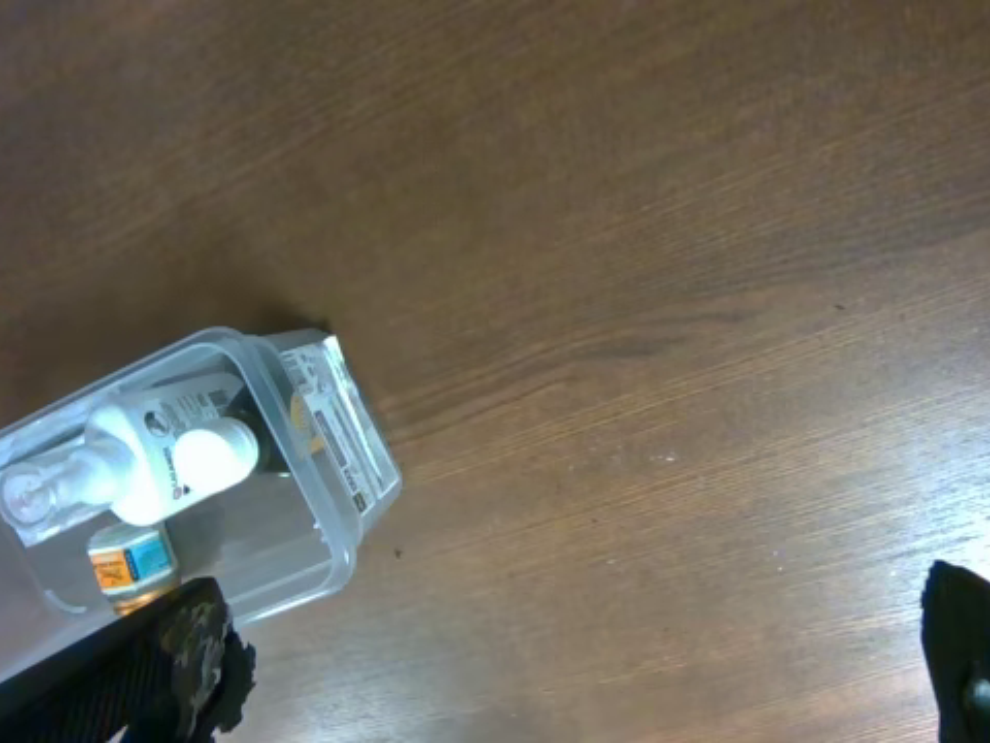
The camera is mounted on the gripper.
the white cap located at 217,450 horizontal side vs hand - left
viewer distance to the white cap located at 217,450 - 286 mm
the white bottle horizontal offset from tool tip - left by 195 mm
the white bottle forward distance from tips along the approach axis - 182 mm
